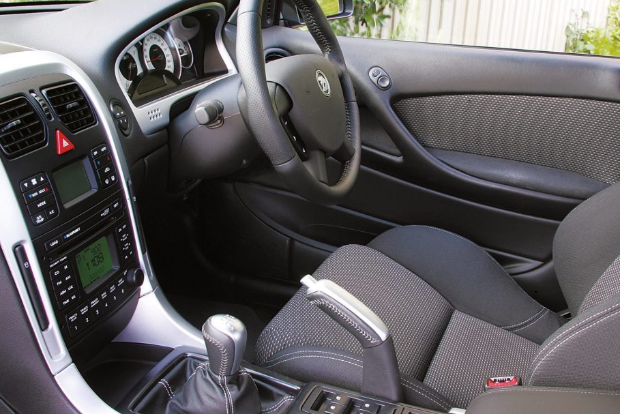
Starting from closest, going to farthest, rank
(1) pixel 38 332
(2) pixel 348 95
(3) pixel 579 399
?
(3) pixel 579 399 → (1) pixel 38 332 → (2) pixel 348 95

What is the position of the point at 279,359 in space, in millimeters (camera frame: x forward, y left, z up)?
(1213, 58, -290)

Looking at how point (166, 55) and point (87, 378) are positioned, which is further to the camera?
point (166, 55)

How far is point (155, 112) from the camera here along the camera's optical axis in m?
1.49

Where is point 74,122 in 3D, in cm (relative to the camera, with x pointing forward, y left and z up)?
(113, 42, 15)

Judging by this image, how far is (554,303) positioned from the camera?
1797 mm

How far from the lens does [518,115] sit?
1774 mm

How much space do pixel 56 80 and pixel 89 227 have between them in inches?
10.5

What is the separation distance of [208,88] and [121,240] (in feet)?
1.50

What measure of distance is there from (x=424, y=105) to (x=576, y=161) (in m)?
0.46

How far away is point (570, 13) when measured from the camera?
1.87m

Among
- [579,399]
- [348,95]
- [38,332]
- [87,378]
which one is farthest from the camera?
[348,95]

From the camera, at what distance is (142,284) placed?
4.29ft

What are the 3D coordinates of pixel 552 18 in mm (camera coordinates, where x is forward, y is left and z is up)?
(1889, -733, 568)

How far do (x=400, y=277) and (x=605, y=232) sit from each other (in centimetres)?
44

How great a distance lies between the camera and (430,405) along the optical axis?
108 cm

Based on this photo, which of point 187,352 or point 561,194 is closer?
point 187,352

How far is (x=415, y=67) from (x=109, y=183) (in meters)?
1.03

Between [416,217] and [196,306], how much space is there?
0.76m

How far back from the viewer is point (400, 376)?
1.06 meters

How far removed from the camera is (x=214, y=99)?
146 cm

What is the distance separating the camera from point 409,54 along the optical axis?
74.0 inches
